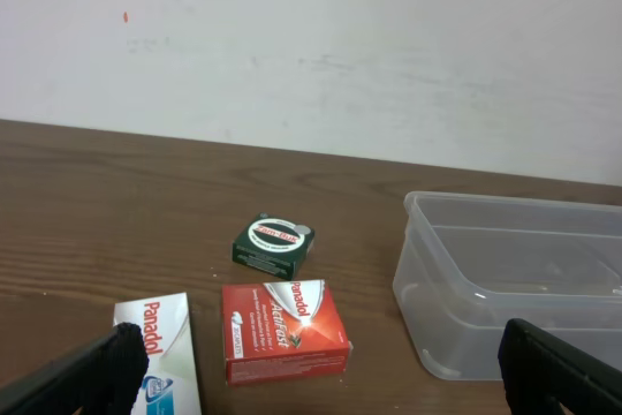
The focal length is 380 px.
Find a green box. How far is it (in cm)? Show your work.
Position in the image: (273, 243)
Edge pixels: (241, 233), (305, 255)
Size in the image = sqrt((305 - 241)**2 + (255 - 233)**2) = 68 px
Real size ~ 6.7 cm
Distance from the camera = focal length * real size / size in the image = 380 * 6.7 / 68 = 37.4 cm
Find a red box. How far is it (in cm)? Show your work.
Position in the image: (286, 344)
Edge pixels: (224, 335), (343, 327)
Size in the image = sqrt((343 - 224)**2 + (335 - 327)**2) = 119 px
Real size ~ 8.5 cm
Distance from the camera = focal length * real size / size in the image = 380 * 8.5 / 119 = 27.1 cm
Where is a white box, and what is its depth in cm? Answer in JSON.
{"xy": [168, 391], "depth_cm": 22.1}
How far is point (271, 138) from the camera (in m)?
0.606
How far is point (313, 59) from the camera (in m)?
0.544
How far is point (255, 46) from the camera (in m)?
0.532
